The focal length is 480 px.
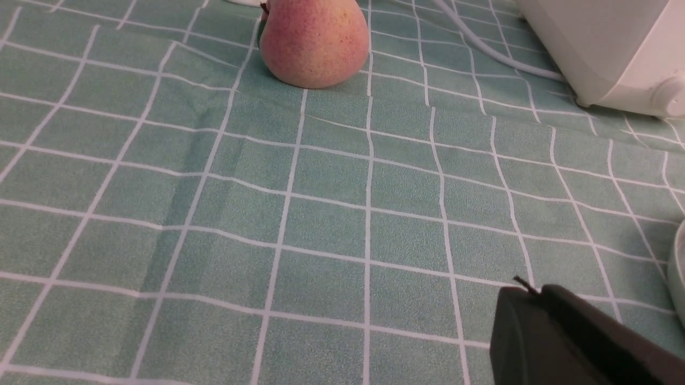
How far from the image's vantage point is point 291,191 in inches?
10.68

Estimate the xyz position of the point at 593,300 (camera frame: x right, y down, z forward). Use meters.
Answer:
(0.145, 0.060, 0.283)

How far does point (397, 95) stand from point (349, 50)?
7.0 centimetres

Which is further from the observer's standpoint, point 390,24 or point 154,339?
point 390,24

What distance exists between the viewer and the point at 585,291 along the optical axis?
0.942 feet

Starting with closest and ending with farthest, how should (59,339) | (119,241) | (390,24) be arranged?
(59,339) < (119,241) < (390,24)

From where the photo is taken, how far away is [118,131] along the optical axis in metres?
0.263

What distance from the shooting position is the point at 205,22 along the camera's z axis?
36.7cm

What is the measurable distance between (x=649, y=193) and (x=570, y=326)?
341mm

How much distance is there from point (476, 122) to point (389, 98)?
0.072 m

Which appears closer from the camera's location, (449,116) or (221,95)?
(221,95)

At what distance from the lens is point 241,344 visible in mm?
201

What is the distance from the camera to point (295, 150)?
0.296 meters

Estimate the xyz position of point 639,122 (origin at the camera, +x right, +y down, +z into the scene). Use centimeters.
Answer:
(25.9, -6.7, 42.7)

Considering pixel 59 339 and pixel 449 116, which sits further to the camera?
pixel 449 116

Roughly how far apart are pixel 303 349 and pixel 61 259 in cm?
10.8

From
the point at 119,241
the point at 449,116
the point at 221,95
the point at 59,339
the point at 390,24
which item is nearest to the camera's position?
the point at 59,339

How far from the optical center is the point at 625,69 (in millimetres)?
371

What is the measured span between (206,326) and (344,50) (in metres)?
0.202

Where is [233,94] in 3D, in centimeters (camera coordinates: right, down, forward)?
(-7.3, -6.8, 31.4)

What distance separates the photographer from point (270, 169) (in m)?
0.278

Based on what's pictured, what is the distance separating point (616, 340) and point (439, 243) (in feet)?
0.614

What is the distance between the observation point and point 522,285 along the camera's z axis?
0.271 meters
